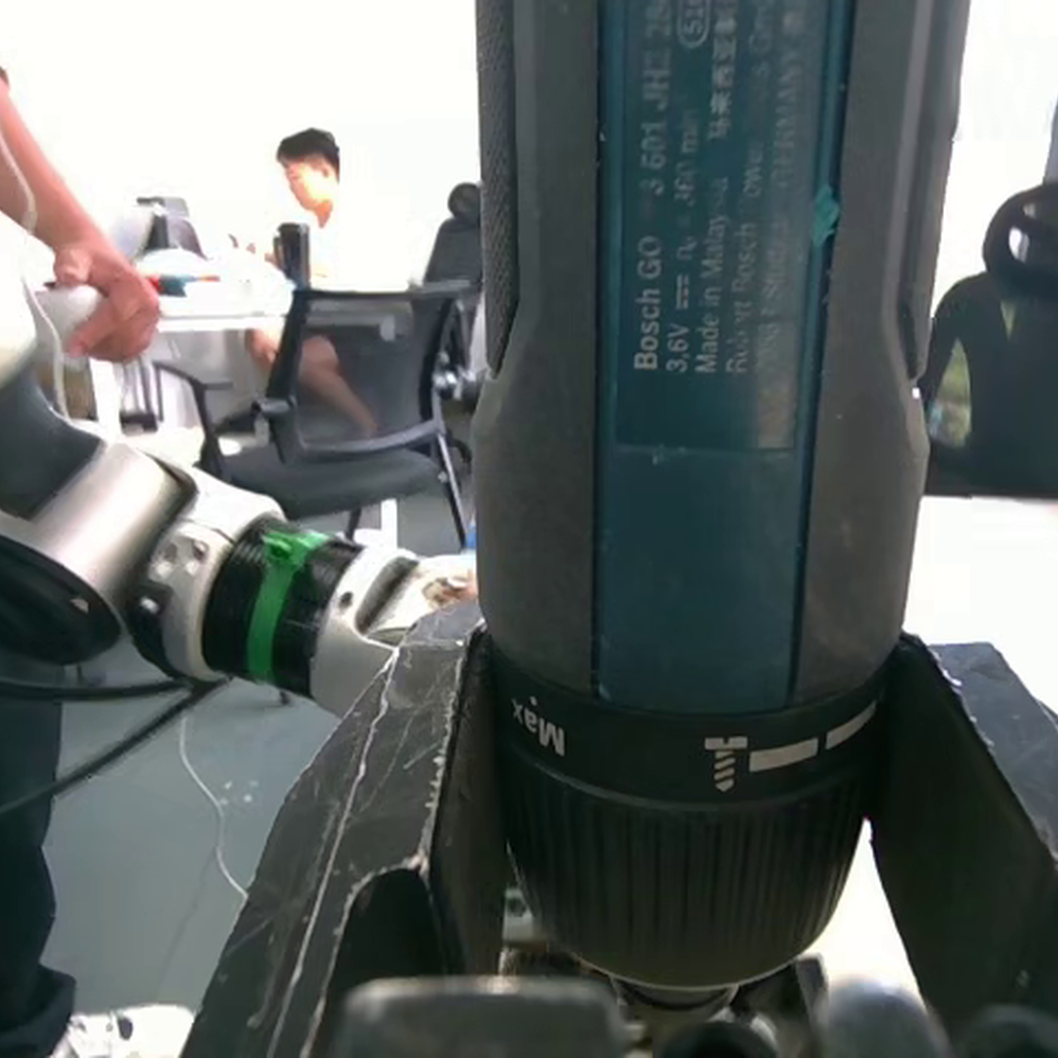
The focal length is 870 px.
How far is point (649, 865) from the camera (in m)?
0.077
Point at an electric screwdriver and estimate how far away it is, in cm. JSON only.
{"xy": [717, 170], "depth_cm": 5.8}
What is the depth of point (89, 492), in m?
0.280
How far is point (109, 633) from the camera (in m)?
0.286
